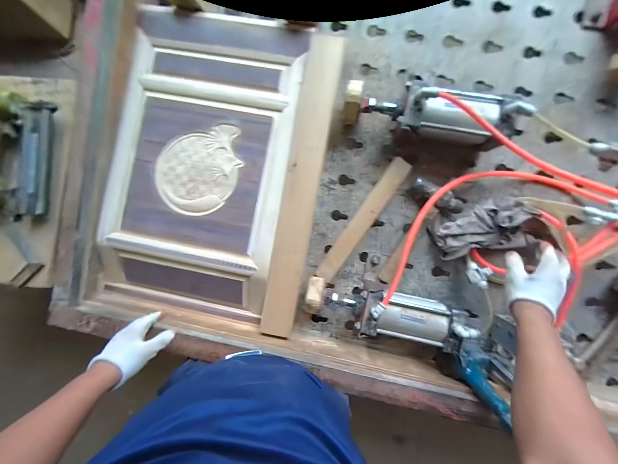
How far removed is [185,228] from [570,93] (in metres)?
0.907

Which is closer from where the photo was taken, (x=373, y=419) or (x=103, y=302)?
(x=103, y=302)

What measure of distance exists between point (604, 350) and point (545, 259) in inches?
14.08

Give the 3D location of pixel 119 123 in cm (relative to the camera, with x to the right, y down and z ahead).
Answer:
(-43.7, -25.0, 61.3)

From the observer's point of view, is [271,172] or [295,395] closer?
[295,395]

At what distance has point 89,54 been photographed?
0.562 metres

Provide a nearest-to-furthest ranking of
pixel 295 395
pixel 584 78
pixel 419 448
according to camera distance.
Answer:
pixel 295 395 → pixel 584 78 → pixel 419 448

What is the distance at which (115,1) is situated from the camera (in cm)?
57.4

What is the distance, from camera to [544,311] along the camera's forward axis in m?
0.412

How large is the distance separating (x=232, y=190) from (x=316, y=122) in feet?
0.784

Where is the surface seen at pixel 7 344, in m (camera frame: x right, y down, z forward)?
(-1.403, 0.526, 1.243)

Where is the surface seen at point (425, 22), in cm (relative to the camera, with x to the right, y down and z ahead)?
(26.8, -48.1, 61.2)

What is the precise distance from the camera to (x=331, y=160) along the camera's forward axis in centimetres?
64.4

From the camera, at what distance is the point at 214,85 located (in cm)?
62.0

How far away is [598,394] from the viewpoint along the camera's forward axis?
610mm

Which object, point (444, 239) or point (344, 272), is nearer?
point (444, 239)

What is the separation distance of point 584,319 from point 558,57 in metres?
0.596

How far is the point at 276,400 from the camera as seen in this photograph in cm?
29.9

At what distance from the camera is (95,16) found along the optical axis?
0.558 metres

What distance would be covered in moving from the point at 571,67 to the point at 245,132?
0.734m

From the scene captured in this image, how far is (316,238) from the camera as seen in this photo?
0.668 meters

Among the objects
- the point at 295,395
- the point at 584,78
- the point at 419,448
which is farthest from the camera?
the point at 419,448

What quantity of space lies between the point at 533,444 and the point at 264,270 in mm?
490
